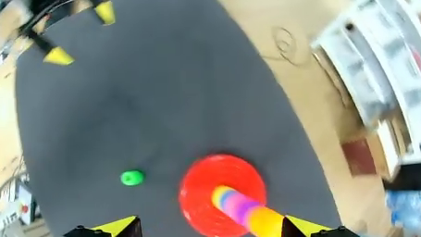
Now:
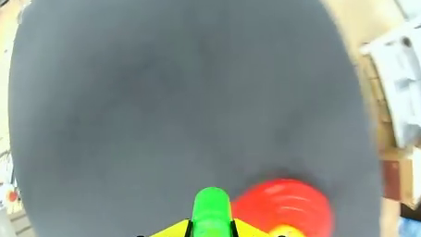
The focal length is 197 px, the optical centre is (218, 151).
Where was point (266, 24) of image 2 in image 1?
[193, 53]
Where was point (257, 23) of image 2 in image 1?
[186, 54]
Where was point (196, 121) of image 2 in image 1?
[153, 127]
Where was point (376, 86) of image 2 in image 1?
[332, 75]
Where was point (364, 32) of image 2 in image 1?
[311, 28]
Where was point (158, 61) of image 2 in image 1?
[125, 92]
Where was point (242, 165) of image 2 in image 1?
[186, 150]
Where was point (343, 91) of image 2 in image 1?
[258, 86]
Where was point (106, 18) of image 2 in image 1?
[86, 65]
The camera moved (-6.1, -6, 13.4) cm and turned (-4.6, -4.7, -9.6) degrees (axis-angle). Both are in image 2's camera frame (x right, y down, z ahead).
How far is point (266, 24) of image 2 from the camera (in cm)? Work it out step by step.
Match in image 1: (193, 53)
Lens distortion: too large to triangulate
Estimated depth ≈ 25.9 cm
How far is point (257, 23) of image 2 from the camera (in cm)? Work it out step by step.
Match in image 1: (186, 54)
Lens distortion: too large to triangulate
Estimated depth ≈ 25.8 cm
